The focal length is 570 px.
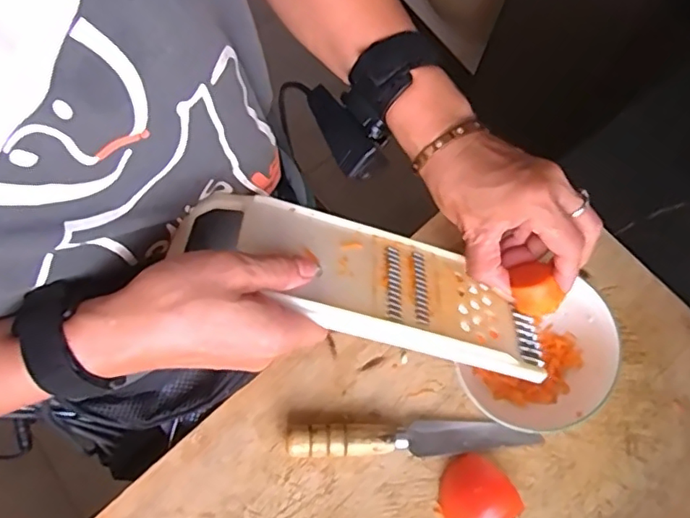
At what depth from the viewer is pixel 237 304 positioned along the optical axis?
288 millimetres

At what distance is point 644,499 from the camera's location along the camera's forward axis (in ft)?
1.50

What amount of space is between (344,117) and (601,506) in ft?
1.19

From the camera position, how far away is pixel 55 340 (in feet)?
0.90

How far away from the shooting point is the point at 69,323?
0.28 metres

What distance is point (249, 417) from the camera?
0.47m

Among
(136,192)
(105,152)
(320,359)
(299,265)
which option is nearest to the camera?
(105,152)

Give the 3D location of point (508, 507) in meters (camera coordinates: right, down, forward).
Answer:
(0.124, 0.189, 0.436)

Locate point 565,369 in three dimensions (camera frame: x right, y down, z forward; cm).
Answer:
(18.0, 9.0, 46.7)

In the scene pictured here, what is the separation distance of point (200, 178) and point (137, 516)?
0.29m

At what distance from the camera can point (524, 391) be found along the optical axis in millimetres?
463

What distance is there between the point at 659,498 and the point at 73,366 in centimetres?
44.6

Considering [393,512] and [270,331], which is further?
[393,512]

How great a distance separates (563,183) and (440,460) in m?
0.24

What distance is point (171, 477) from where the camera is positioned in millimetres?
459

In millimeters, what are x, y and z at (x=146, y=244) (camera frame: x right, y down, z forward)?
(-113, -8, 326)

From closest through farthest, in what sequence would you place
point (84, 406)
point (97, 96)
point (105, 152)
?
point (97, 96) < point (105, 152) < point (84, 406)

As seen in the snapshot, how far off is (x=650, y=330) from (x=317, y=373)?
0.29 meters

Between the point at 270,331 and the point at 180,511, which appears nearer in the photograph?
the point at 270,331

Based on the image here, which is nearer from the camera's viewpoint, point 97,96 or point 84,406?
point 97,96

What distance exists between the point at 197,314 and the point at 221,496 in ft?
0.78

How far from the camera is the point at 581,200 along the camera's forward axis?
35.7 centimetres

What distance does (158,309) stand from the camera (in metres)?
0.28
